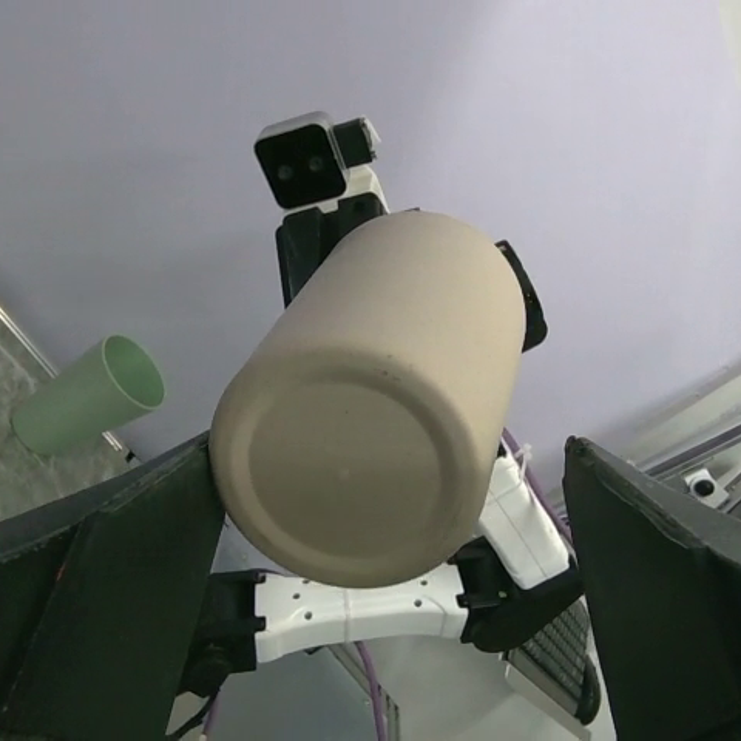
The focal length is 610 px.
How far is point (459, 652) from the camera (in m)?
1.077
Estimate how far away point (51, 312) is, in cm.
71.6
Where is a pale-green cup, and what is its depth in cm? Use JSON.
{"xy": [111, 386], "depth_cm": 56.8}
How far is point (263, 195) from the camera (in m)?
0.690
